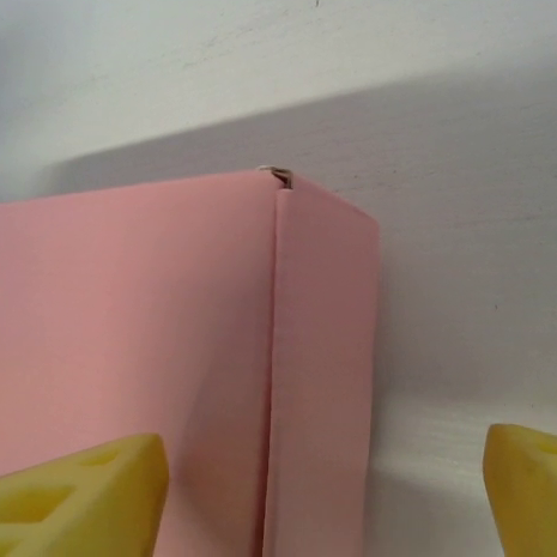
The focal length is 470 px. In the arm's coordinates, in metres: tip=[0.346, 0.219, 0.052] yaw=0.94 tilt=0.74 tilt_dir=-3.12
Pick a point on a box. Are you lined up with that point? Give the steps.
Box: at (110, 330)
Where the gripper would land if it went straight down: (320, 447)
Offset right in the picture ≈ -0.049 m
Offset up in the picture ≈ 0.023 m
Picture right, in the arm's axes = (cos(yaw), sin(yaw)) = (cos(0.94), sin(0.94)) = (0.590, 0.808)
Picture up, in the arm's axes = (-sin(yaw), cos(yaw)) = (-0.808, 0.590)
Move = offset right × picture right + offset up × picture up = -0.049 × (0.590, 0.808) + 0.023 × (-0.808, 0.590) = (-0.047, -0.026) m
Goal = tip + move = (0.346, 0.219) + (-0.047, -0.026) = (0.299, 0.193) m
Length of the move = √((-0.047)² + (-0.026)²) = 0.054 m
Lined up (within 0.02 m)? 0.054 ≥ 0.02, so no
